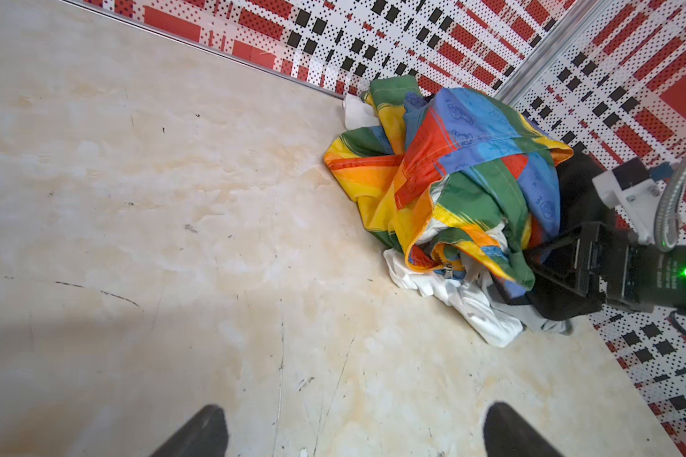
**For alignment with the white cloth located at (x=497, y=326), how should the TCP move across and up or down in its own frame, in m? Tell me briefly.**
Move the gripper 0.176 m right and 0.169 m down.

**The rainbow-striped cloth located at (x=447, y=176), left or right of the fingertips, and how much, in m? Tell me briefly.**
Looks like 0.099 m right.

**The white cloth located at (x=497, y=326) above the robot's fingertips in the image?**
Yes.

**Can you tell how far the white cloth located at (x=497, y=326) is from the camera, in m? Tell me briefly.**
It's roughly 0.385 m from the lens.

